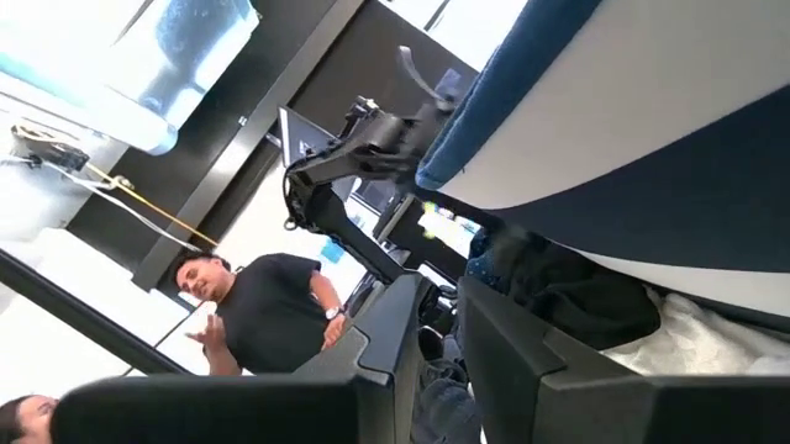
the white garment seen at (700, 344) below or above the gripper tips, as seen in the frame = below
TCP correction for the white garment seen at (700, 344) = right by 0.174 meters, down by 0.100 meters
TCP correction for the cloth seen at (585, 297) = right by 0.131 meters, down by 0.106 meters
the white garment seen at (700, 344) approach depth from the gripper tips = 0.107 meters
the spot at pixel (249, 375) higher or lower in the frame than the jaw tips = lower
